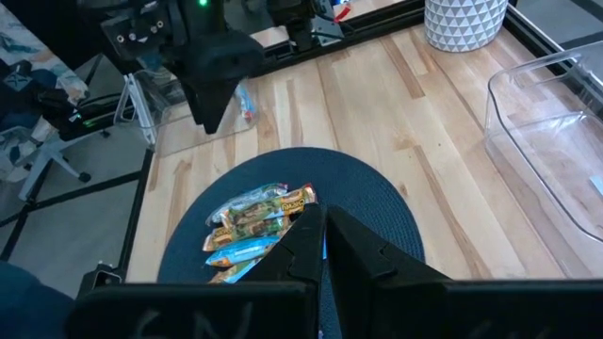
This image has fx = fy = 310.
(1) What's the z-distance of the point at [128, 76] from the camera, in mm? No need to be exact.
Solution: 641 mm
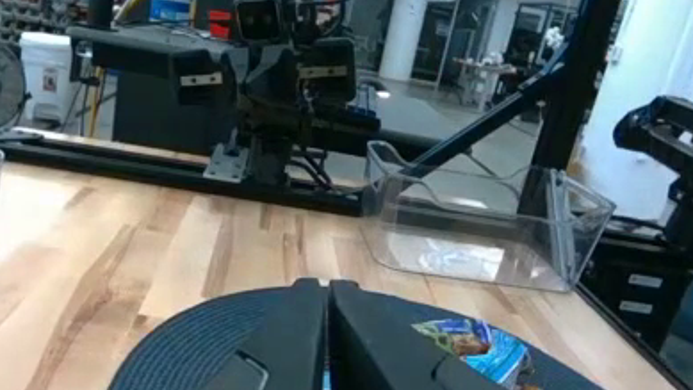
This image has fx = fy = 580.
(2) What's the z-distance of the point at [31, 264] from the camera, in mm? No need to be exact.
Solution: 445 mm
